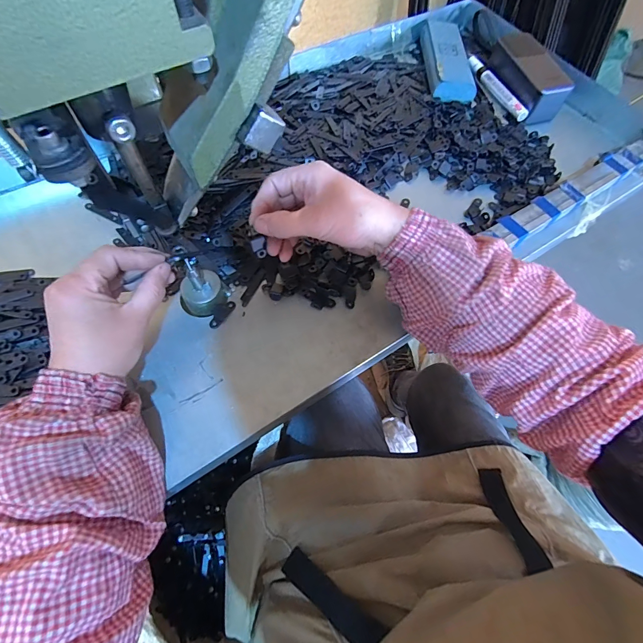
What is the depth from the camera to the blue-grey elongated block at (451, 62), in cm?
52.2
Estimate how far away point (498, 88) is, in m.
0.509
